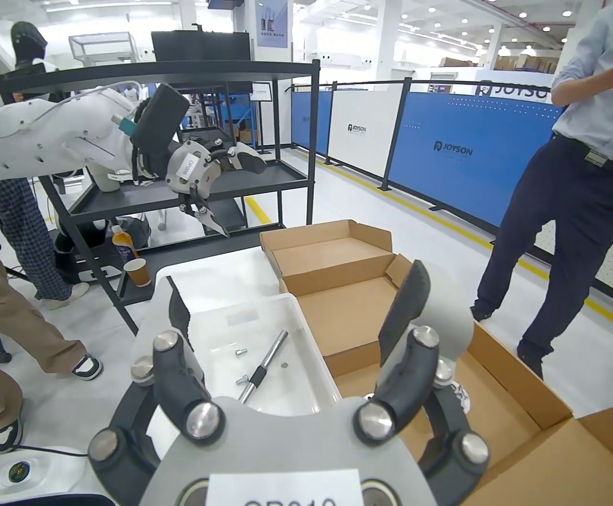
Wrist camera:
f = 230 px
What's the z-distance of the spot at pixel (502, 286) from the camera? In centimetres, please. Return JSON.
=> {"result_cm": 99.6}
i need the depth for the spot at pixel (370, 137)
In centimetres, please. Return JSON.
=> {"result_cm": 271.0}
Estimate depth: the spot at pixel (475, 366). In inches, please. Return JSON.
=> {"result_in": 16.2}
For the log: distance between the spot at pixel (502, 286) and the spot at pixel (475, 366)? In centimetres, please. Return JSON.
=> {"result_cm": 83.0}
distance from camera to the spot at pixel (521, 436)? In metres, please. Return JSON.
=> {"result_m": 0.309}
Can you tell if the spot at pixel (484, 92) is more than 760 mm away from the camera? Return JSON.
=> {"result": true}
